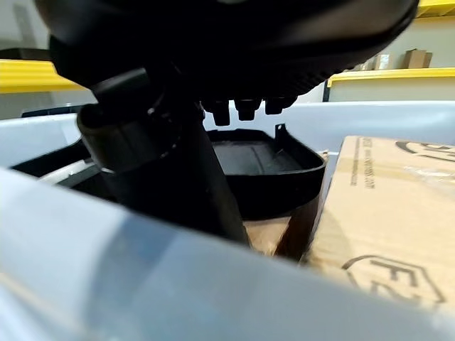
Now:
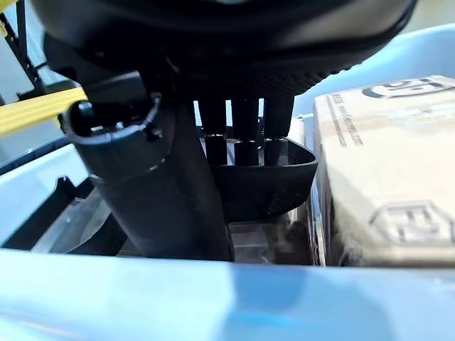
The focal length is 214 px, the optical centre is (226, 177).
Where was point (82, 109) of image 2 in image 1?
moved
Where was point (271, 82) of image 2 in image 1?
on the gripper
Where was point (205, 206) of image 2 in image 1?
moved
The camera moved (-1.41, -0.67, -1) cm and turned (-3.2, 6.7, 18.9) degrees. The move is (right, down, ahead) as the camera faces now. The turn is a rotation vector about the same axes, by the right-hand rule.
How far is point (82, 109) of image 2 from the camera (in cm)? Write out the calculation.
Same point in image 1: it moved, so can't triangulate
Depth by eye ≈ 5.8 cm
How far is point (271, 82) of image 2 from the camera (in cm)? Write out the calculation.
Same point in image 1: it moves with the camera, so can't triangulate
Depth by eye ≈ 6.1 cm
